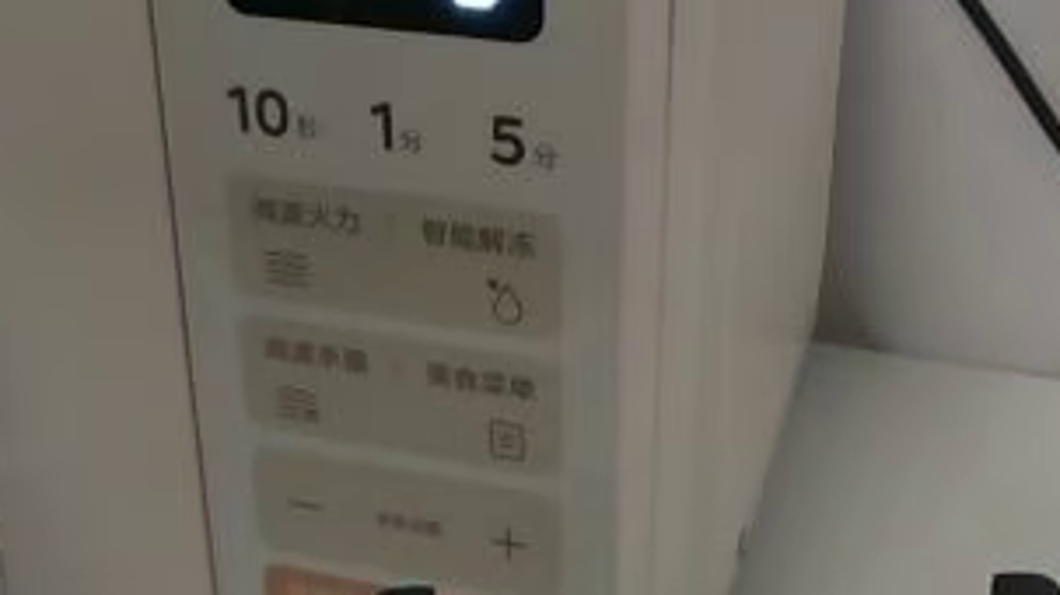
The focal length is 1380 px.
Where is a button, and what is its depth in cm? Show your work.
Location: (327, 509)
Edges: (257, 497), (557, 550)
Apparent size = √((557 − 257)² + (550 − 497)²) = 305 px
Physical size ≈ 5.7 cm
Depth = focal length × physical size ÷ apparent size = 1380 × 5.7 ÷ 305 = 25.8 cm
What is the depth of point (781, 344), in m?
0.443
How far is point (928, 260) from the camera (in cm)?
52.8
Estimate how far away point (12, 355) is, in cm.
25.5
